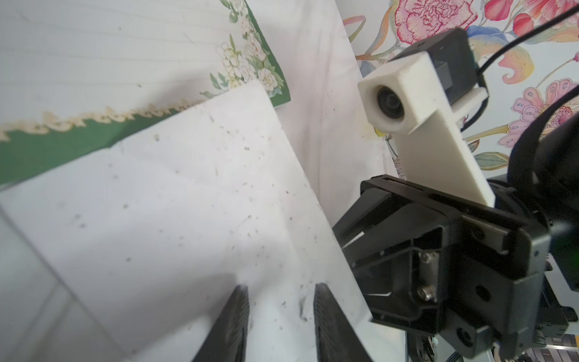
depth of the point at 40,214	0.06 m.
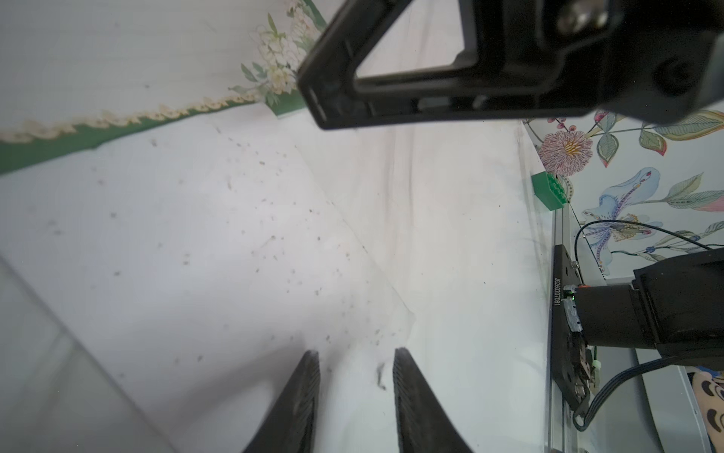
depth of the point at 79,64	0.08 m.
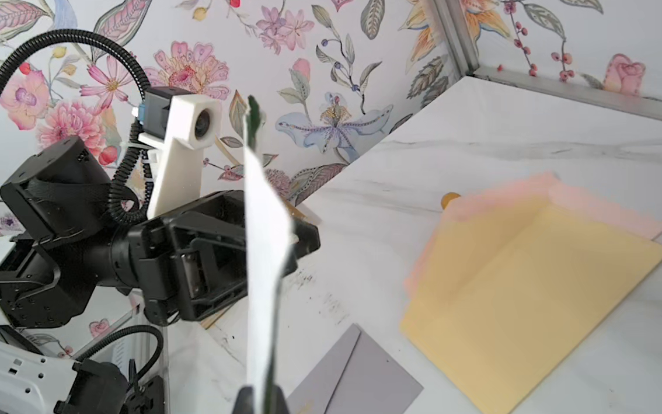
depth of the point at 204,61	0.65 m.
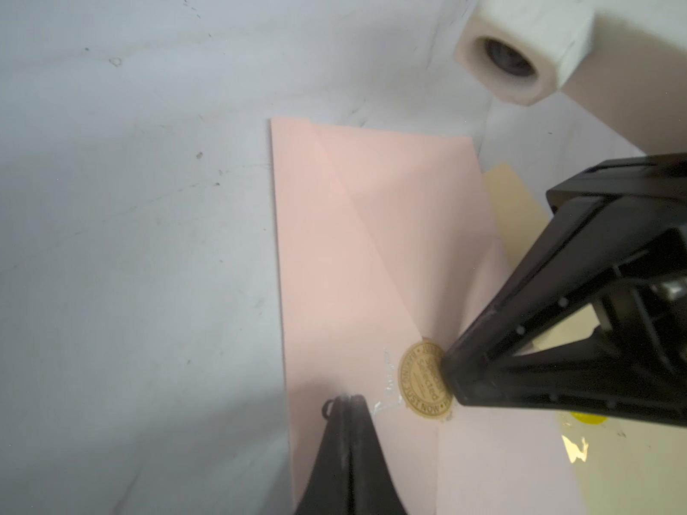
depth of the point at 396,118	0.15 m.
